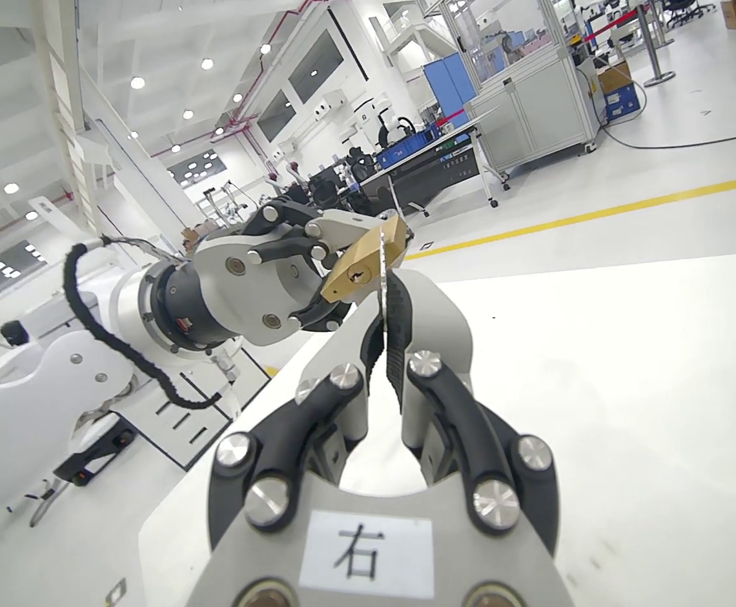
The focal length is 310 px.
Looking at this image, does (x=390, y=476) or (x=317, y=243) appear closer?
(x=317, y=243)

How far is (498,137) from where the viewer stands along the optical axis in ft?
8.747

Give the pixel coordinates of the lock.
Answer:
(358, 265)

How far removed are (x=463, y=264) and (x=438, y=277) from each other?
18.7 cm

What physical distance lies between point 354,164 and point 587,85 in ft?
9.228

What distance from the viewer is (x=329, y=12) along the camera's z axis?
491.7cm

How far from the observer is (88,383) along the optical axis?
0.204m

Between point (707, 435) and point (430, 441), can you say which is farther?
point (707, 435)

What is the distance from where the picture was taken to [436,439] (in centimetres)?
8.3

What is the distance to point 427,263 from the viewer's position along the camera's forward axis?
2436 mm

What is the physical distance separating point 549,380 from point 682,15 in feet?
24.006

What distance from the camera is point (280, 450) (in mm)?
73

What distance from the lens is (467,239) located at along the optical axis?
92.59 inches

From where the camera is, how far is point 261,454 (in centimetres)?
7.4

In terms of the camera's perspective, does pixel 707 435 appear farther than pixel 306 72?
No

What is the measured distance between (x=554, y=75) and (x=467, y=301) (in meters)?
2.715

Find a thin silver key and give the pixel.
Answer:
[382,276]

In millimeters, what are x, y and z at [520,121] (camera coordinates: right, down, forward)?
(1306, -1551, 2488)

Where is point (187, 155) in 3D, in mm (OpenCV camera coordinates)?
(-3472, -2873, 5739)
